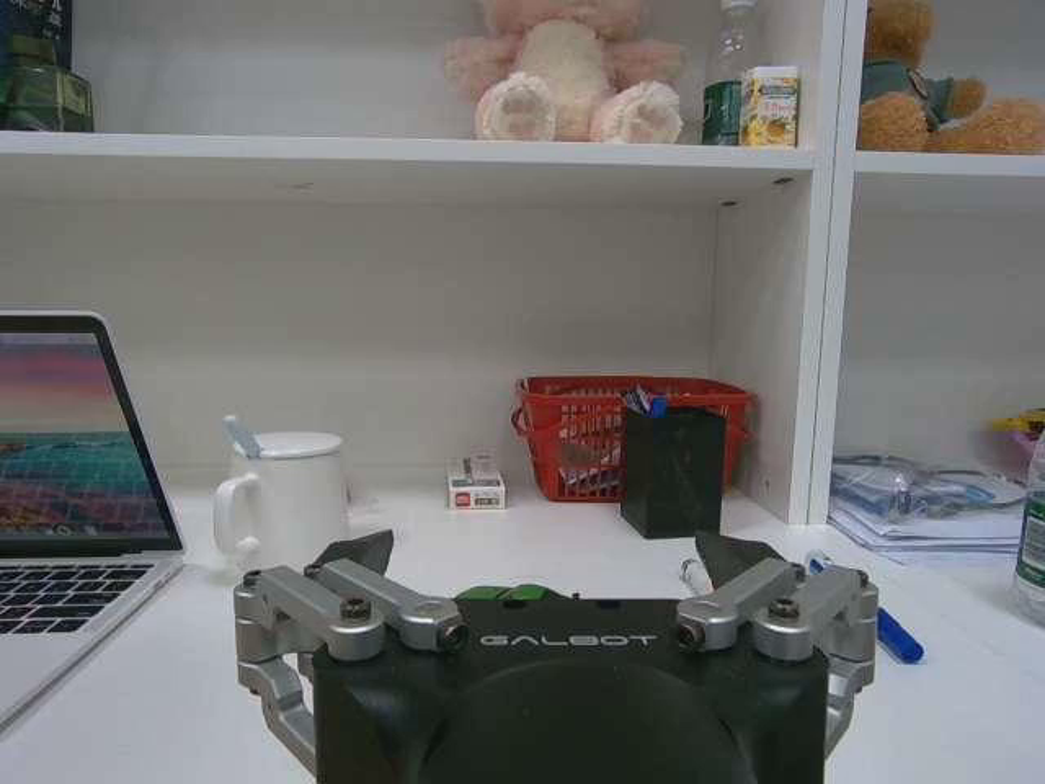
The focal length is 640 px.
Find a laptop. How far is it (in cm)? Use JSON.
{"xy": [88, 531], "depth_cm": 48.1}
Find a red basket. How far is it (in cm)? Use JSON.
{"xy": [567, 415], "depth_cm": 64.6}
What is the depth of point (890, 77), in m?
0.672
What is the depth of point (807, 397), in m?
0.594
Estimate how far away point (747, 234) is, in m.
0.715
